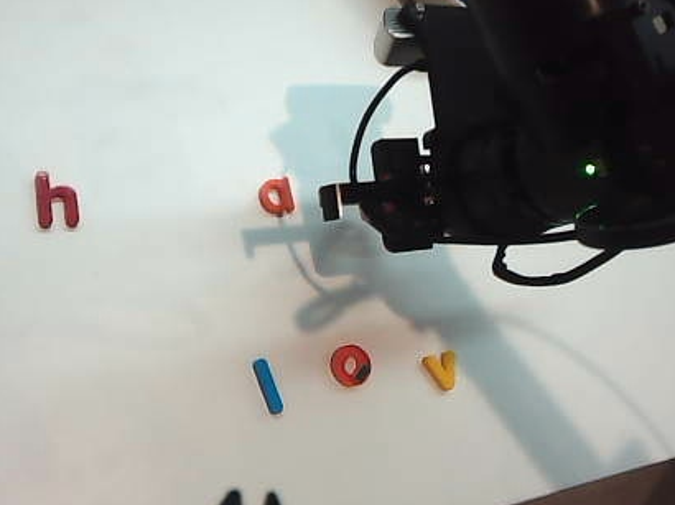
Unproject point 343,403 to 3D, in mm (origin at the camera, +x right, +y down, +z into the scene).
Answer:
(3, 89, 444)

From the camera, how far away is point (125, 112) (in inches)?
17.51

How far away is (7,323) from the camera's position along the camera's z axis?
0.38m

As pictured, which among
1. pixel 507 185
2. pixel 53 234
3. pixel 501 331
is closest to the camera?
pixel 507 185

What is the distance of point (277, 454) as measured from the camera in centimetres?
41.8

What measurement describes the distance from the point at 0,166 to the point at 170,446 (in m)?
0.18

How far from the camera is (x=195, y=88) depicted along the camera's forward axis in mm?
471

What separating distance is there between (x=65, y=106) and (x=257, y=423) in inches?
8.40

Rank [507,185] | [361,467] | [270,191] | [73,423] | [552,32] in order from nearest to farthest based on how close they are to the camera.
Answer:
[552,32] < [507,185] < [73,423] < [361,467] < [270,191]

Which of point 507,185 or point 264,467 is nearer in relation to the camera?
point 507,185

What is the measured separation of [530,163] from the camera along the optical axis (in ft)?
1.01

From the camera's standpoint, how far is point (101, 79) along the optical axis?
0.44 m

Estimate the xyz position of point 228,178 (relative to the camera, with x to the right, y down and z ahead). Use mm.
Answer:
(-68, -46, 460)

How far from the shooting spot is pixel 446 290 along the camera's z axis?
1.651ft

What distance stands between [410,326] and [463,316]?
4.3 centimetres

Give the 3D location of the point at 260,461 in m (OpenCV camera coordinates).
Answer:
(-0.042, 0.114, 0.412)

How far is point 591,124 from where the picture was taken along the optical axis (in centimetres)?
27.8

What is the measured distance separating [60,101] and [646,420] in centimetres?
44.5

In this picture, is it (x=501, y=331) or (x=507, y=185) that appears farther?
(x=501, y=331)

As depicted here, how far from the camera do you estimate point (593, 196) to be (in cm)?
29.0

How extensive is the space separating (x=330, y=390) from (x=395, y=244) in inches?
4.24

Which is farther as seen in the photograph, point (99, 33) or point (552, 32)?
point (99, 33)

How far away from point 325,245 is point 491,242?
0.434 ft
